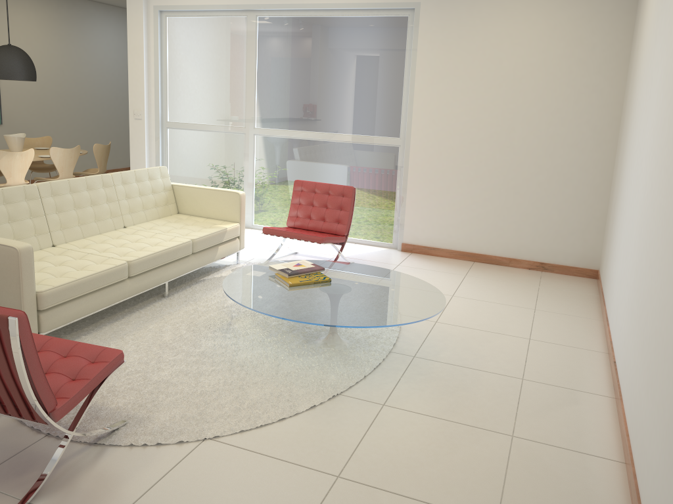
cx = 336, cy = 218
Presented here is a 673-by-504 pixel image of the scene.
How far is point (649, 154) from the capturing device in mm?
3446

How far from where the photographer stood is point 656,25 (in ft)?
12.6

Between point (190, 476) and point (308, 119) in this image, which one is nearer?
point (190, 476)

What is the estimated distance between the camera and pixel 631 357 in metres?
3.14

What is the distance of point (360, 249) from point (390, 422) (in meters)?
3.64

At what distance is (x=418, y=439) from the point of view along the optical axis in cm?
295

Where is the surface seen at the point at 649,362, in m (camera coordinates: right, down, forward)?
(1.40, 0.65, 2.61)

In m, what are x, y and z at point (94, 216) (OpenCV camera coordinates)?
(-2.04, -0.01, 4.91)

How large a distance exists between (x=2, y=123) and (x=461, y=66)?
7.19 metres

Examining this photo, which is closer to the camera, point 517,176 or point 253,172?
point 517,176

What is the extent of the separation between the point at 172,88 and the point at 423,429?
19.2 feet

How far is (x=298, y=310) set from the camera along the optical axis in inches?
139

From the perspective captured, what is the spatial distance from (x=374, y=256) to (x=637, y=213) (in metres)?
3.12

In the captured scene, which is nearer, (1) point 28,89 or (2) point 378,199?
(2) point 378,199

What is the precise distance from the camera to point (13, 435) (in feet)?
9.23

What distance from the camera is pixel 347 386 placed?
3.44 m

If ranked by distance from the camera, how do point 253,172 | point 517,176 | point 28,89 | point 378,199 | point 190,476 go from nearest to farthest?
point 190,476 < point 517,176 < point 378,199 < point 253,172 < point 28,89

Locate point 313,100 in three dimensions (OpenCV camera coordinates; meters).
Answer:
(-0.27, -1.38, 6.80)

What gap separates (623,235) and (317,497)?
9.75 feet

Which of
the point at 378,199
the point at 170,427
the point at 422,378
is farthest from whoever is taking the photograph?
the point at 378,199

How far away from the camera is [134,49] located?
7418 mm

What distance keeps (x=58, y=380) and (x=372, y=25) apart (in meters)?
5.00

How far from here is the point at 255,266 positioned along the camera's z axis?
4.37 meters
